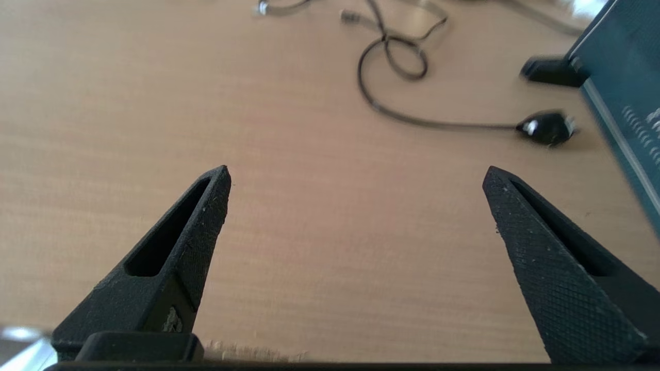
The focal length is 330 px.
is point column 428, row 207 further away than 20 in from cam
no

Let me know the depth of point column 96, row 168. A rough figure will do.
9 in or so.

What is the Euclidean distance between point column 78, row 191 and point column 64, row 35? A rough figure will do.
Looks like 7 in.

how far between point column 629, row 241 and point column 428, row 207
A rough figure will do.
About 6 in.

